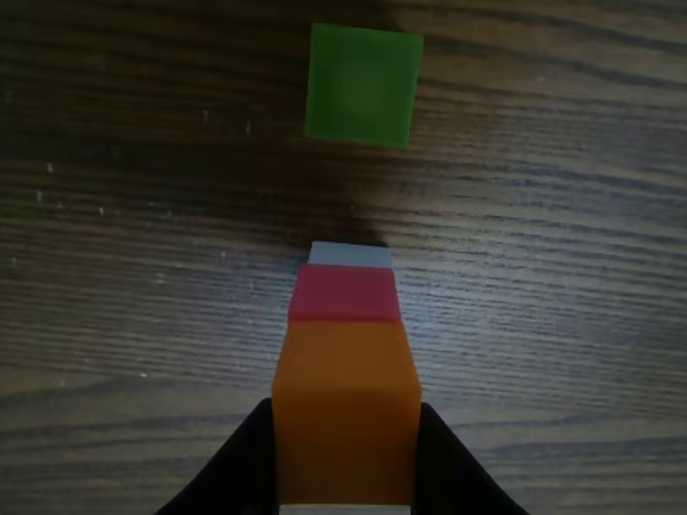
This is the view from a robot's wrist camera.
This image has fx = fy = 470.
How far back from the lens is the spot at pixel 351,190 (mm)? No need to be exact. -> about 146 millimeters
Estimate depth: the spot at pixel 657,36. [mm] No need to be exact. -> about 128 millimeters
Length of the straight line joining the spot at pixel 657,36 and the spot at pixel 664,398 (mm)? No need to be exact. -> about 127 millimeters
